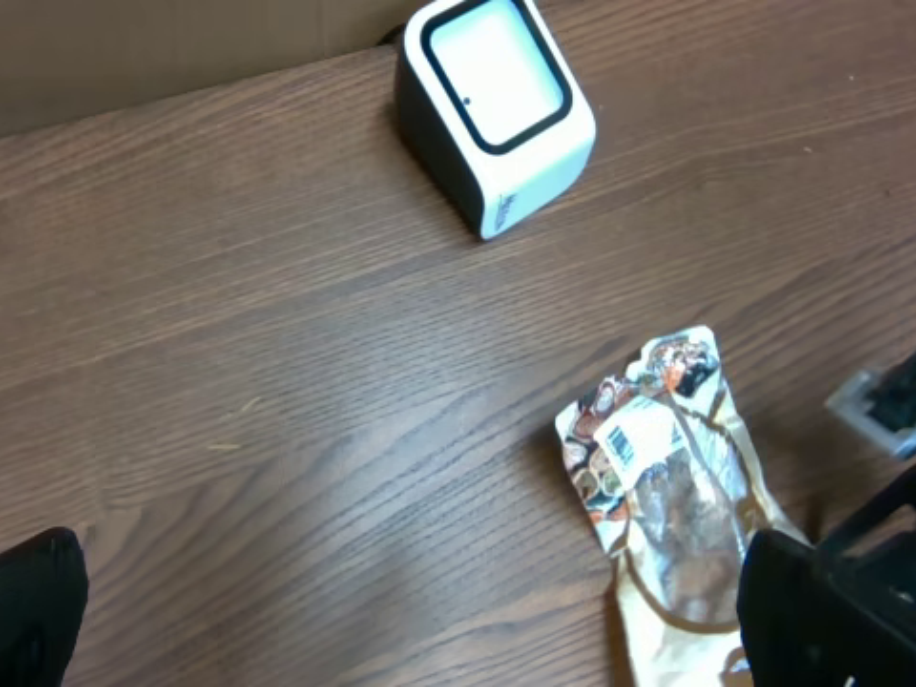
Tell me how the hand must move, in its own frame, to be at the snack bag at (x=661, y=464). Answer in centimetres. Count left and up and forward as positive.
(-15.6, -15.8, 23.5)
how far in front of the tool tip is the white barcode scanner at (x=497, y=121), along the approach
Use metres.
0.302
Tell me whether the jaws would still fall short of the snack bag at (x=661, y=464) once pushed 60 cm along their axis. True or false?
False
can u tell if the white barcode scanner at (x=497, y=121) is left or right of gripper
right
